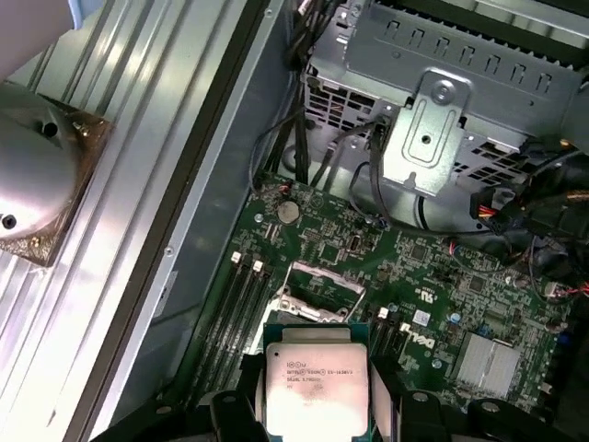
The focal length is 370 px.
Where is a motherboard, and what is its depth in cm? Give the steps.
Pixel: (469, 333)
Endpoints: (215, 280), (538, 395)
Size in pixels = √((538 − 215)² + (395 − 280)²) = 343 px
Actual size ≈ 30.1 cm
Distance = focal length × actual size / size in pixels = 370 × 30.1 / 343 = 32.5 cm
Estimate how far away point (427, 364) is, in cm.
31.9
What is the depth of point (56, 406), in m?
0.35
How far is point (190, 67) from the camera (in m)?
0.37
